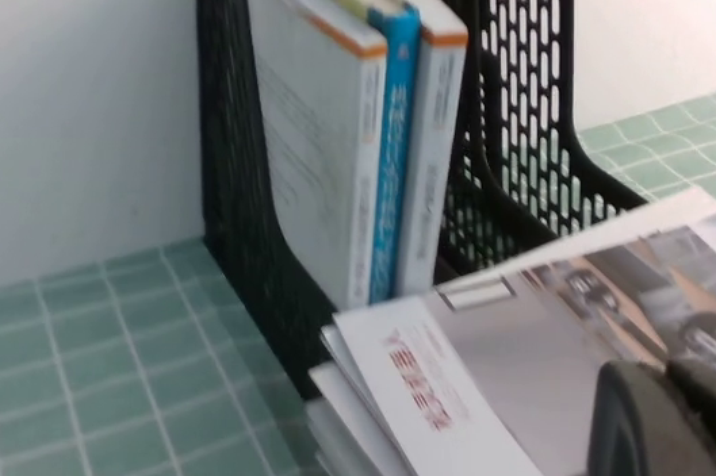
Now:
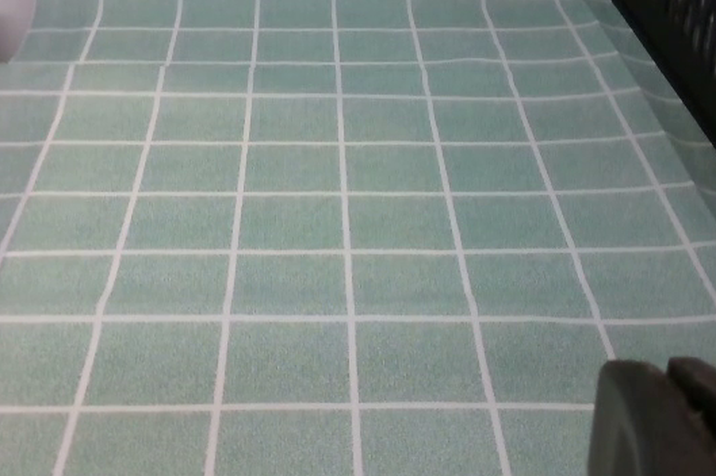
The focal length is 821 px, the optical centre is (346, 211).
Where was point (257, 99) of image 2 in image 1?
out of view
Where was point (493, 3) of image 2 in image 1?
[126, 308]
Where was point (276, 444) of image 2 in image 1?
out of view
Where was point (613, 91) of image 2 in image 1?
[234, 384]
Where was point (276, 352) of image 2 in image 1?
out of view
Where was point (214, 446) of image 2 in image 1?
out of view
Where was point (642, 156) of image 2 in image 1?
[260, 451]
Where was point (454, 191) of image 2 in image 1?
out of view
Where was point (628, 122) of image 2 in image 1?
[248, 416]
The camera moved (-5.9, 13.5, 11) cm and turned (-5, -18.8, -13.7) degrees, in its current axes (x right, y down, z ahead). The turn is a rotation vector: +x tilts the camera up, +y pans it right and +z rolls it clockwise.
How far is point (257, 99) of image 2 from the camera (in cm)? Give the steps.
Match in image 1: out of view, so can't triangulate
Depth by eye: about 44.2 cm
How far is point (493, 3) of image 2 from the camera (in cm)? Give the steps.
Match in image 1: (126, 308)
Lens distortion: small
Without the rotation = (126, 308) rotated by (5, 18.8, 13.7) degrees = (391, 213)
Shift in y = 213 - 3 = 210 px
Pixels from centre = 213 - 211 = 2 px
Depth = (focal length * move down - pixels from centre * move ahead) / shift = (821 * 13.5 - 2 * 11) / 210 = (11083.5 - 22) / 210 = 11061.5 / 210 = 52.7 cm
